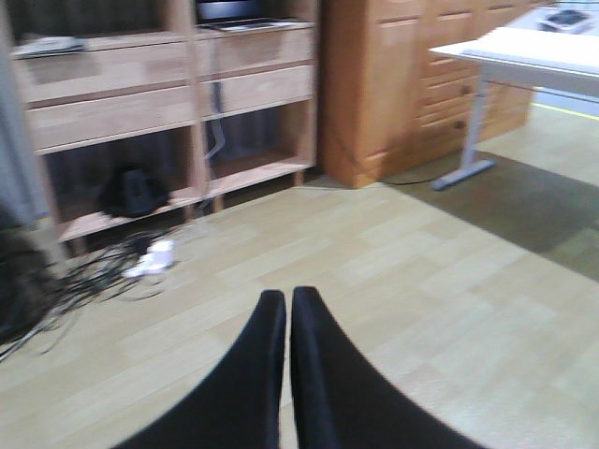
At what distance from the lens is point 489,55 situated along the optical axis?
1.799 metres

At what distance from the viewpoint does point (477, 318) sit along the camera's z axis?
4.762ft

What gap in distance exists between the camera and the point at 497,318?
144.8 cm

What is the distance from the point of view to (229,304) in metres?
1.536

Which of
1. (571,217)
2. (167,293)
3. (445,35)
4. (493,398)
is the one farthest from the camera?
(445,35)

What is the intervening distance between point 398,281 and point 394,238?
0.269m

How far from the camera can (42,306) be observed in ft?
5.051

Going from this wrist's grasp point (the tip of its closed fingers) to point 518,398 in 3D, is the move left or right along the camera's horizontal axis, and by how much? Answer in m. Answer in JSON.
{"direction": "right", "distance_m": 0.588}

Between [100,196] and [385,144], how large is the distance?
51.64 inches

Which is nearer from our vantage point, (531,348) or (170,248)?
(531,348)

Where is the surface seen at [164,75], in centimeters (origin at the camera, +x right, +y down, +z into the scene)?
(-45.3, -47.1, 167.5)

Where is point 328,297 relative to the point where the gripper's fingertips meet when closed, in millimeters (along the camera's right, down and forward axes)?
(130, 282, 1437)

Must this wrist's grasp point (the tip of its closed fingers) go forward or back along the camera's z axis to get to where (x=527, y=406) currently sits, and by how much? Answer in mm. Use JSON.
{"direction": "forward", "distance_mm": 1053}

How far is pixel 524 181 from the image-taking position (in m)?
2.280

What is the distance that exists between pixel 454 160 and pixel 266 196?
105.3cm

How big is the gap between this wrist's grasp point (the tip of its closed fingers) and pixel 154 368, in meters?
1.321

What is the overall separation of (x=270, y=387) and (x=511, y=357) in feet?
4.740

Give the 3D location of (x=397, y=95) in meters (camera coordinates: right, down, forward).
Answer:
(0.505, -0.515, 2.170)

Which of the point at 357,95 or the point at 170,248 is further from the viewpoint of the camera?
the point at 357,95

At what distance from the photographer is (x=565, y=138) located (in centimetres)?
275.0

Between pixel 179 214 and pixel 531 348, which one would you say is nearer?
pixel 531 348

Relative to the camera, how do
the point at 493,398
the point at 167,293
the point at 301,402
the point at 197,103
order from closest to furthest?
the point at 301,402
the point at 493,398
the point at 167,293
the point at 197,103

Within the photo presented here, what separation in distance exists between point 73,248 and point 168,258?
384 mm

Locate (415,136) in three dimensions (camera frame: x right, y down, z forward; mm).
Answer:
(642, -355, 2365)

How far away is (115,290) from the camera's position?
1.611 metres

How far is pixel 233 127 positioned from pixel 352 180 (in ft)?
2.145

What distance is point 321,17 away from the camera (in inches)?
81.87
